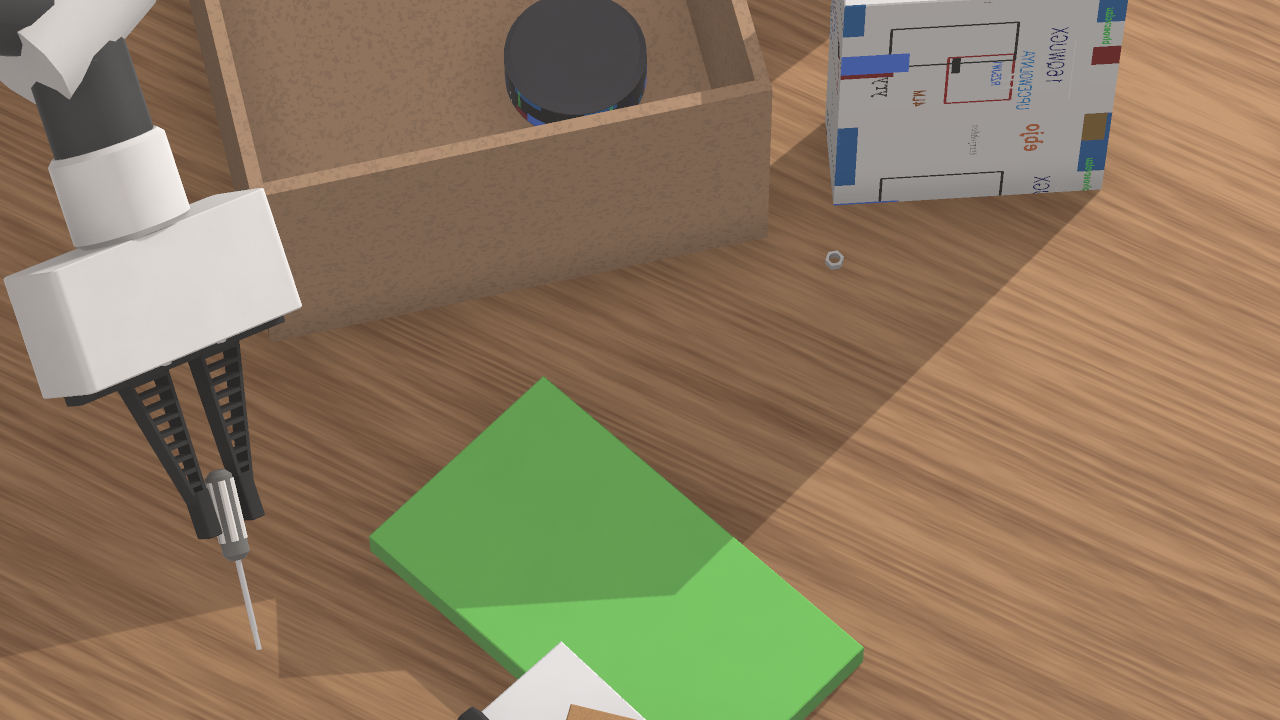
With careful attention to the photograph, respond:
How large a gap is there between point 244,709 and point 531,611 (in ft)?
0.56

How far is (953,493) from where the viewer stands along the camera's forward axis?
3225 mm

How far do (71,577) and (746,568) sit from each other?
0.39 metres

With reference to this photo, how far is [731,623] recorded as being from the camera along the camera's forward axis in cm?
316.4

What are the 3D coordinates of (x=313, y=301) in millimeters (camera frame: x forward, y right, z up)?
(3243, -189, 34)

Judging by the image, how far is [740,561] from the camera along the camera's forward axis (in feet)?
10.44

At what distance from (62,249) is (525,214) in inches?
11.43

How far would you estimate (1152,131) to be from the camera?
333.9 centimetres

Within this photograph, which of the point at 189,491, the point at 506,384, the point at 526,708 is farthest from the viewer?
the point at 506,384

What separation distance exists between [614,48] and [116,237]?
62.3 cm

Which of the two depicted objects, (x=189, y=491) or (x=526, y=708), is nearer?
(x=189, y=491)

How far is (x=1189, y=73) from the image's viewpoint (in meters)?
3.36

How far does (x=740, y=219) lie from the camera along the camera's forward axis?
3279 mm

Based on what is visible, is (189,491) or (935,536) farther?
(935,536)

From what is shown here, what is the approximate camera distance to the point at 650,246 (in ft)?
10.77

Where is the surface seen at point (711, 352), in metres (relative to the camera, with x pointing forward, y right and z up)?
(3.269, 0.042, 0.004)

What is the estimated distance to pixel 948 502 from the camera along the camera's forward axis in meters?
3.22
